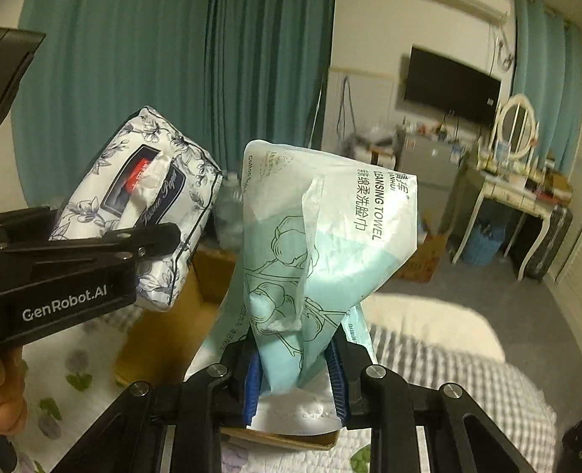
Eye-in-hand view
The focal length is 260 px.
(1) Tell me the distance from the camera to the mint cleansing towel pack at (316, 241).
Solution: 8.7 cm
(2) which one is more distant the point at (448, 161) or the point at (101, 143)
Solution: the point at (448, 161)
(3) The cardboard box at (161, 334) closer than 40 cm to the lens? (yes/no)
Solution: yes
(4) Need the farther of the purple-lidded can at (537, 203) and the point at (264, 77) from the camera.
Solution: This image doesn't seem to have a purple-lidded can in it.
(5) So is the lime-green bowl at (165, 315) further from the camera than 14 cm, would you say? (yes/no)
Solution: I can't spot any lime-green bowl.
